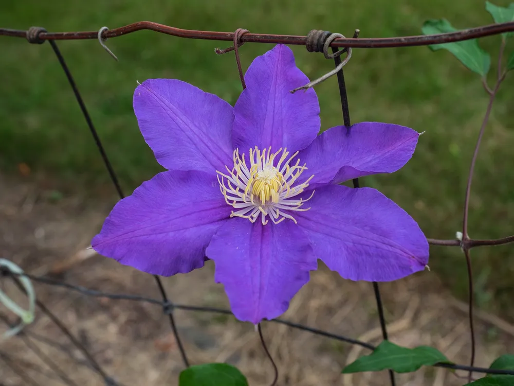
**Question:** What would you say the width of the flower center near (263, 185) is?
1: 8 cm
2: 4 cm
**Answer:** 2

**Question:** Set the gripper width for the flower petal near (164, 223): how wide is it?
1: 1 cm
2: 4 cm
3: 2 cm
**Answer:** 2

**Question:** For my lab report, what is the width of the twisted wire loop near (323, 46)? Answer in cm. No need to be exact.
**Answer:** 2 cm

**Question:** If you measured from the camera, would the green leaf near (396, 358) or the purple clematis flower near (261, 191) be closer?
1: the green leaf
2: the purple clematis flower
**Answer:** 2

